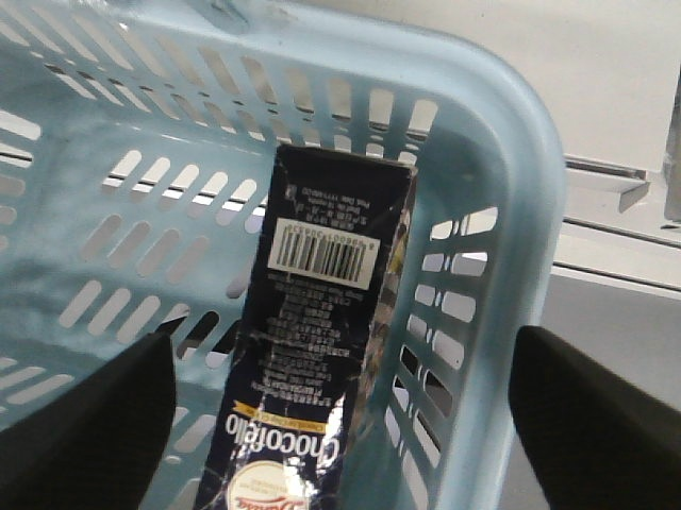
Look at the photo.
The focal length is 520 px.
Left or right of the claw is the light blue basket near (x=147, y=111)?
left

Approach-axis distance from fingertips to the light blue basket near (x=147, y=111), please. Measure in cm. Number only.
20

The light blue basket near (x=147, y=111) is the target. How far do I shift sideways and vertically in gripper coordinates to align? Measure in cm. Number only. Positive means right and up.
[-11, 3]

